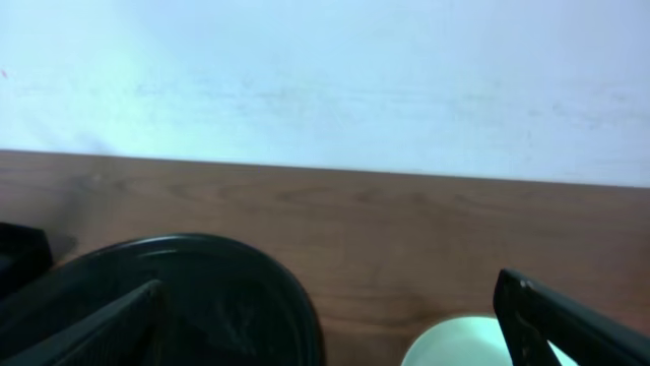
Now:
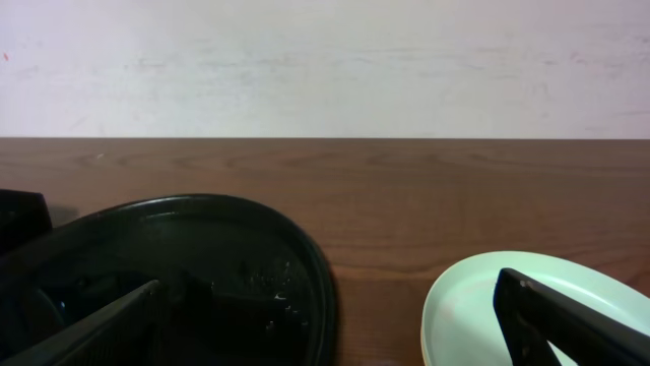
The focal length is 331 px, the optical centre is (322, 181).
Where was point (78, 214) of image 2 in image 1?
[78, 244]
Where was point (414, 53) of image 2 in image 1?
[407, 95]
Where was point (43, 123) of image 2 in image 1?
[38, 137]
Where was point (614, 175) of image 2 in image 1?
[586, 224]
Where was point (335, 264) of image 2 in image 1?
[322, 315]
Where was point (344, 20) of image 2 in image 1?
[341, 62]
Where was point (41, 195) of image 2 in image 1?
[42, 231]
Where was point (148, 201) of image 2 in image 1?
[146, 239]
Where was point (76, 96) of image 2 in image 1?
[73, 114]
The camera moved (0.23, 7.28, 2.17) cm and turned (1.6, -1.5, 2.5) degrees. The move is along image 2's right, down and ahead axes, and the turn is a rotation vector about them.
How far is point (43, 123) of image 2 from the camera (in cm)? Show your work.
Same point in image 1: (38, 137)
Lens distortion: small
Without the rotation = (38, 137) rotated by (-1.6, 1.5, -2.5) degrees = (52, 159)
Disparity in y = 159 - 123 = 36 px
Pixels from centre = 159 - 181 = -22 px
Depth = (focal length × move down - pixels from centre × move ahead) / disparity = (331 × 7.28 - (-22) × 2.17) / 36 = (2409.68 - (-47.74)) / 36 = 2457.42 / 36 = 68.3 cm
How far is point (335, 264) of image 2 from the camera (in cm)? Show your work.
Same point in image 1: (322, 315)
Lens distortion: small
Without the rotation = (322, 315) rotated by (-1.6, 1.5, -2.5) degrees = (337, 326)
Disparity in y = 326 - 264 = 62 px
Pixels from centre = 326 - 181 = 145 px
Depth = (focal length × move down - pixels from centre × move ahead) / disparity = (331 × 7.28 - 145 × 2.17) / 62 = (2409.68 - 314.65) / 62 = 2095.03 / 62 = 33.8 cm
